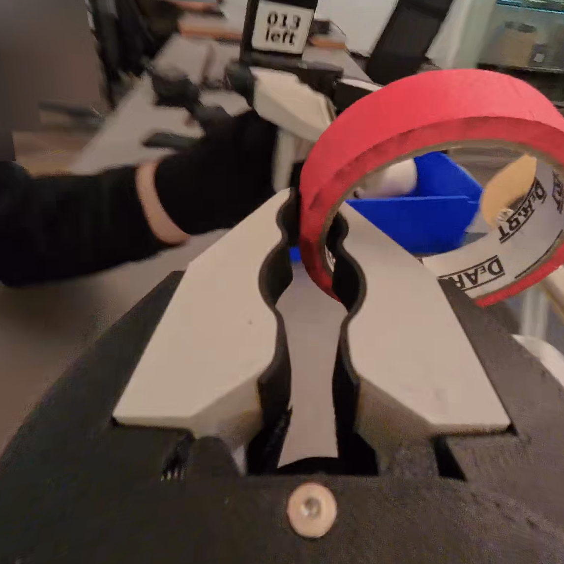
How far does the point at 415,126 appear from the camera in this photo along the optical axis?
9.2 centimetres

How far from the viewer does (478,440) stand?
63 mm

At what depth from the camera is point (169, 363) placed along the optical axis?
3.03 inches

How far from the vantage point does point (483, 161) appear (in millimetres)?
2333

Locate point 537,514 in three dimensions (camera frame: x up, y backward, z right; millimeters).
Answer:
(-31, -54, 34)

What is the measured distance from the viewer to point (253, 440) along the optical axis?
1.140ft

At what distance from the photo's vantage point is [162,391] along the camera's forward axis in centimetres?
7.2

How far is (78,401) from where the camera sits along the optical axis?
2.83 inches

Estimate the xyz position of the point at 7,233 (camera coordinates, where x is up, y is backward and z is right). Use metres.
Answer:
(0.046, -0.364, -0.240)

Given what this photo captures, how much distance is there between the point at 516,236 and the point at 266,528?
0.452ft

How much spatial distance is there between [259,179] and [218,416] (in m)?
0.25

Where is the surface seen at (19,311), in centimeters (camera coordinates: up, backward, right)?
(-2.7, -44.6, -27.4)

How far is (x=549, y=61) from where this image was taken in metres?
4.12

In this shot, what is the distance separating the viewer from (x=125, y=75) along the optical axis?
2092 millimetres

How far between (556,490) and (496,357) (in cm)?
2.3
